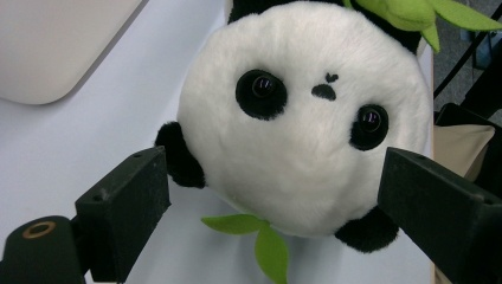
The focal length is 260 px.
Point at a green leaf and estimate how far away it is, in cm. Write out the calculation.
Pixel: (270, 249)
Edge pixels: (255, 254), (287, 254)
Apparent size = 287 - 255 = 32 px
True size ≈ 1.7 cm
Distance = focal length × true size / apparent size = 260 × 1.7 / 32 = 13.8 cm
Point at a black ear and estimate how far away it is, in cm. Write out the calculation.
Pixel: (185, 172)
Edge pixels: (162, 126), (193, 186)
Apparent size = √((193 - 162)² + (186 - 126)²) = 68 px
True size ≈ 3.7 cm
Distance = focal length × true size / apparent size = 260 × 3.7 / 68 = 14.1 cm
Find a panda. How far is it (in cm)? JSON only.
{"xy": [306, 96], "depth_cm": 10.4}
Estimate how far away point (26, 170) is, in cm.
20.5
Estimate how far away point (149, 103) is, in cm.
23.1
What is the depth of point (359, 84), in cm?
10.3
